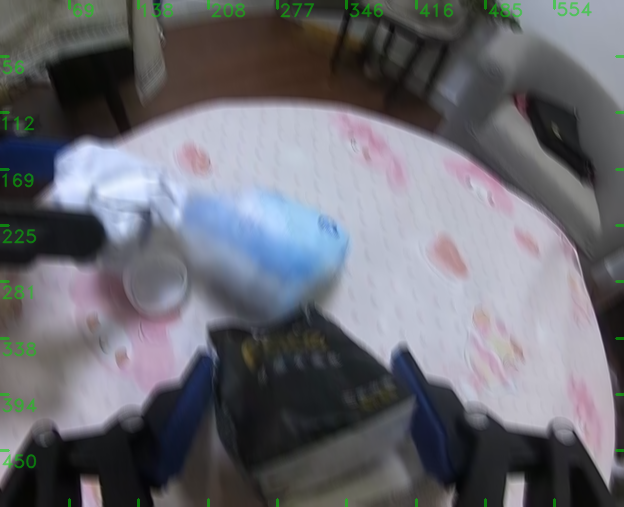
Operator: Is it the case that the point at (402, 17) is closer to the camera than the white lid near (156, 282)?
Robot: no
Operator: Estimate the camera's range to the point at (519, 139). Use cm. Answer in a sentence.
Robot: The point at (519, 139) has a depth from the camera of 73.0 cm.
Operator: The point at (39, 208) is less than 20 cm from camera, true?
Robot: yes
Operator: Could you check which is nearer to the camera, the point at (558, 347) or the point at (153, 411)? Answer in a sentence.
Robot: Of the point at (558, 347) and the point at (153, 411), the lower depth value goes to the point at (153, 411).
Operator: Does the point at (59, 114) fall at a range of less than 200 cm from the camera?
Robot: yes
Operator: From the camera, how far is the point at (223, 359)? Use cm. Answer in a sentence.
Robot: Seen from the camera, the point at (223, 359) lies at a depth of 10.4 cm.
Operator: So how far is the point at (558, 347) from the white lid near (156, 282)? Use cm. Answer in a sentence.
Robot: The real-world distance between the point at (558, 347) and the white lid near (156, 282) is approximately 27.0 cm.
